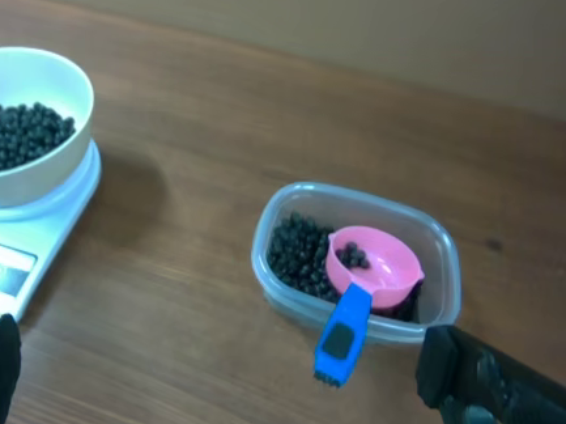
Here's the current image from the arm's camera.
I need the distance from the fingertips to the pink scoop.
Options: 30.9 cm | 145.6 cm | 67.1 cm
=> 30.9 cm
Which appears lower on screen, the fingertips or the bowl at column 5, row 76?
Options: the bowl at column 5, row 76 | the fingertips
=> the fingertips
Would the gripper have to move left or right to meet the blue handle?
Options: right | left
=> right
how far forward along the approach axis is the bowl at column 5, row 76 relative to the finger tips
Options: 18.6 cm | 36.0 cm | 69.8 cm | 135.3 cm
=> 36.0 cm
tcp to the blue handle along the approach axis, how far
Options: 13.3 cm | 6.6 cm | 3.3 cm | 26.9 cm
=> 13.3 cm
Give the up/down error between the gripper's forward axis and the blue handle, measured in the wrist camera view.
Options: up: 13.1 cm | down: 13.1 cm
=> down: 13.1 cm
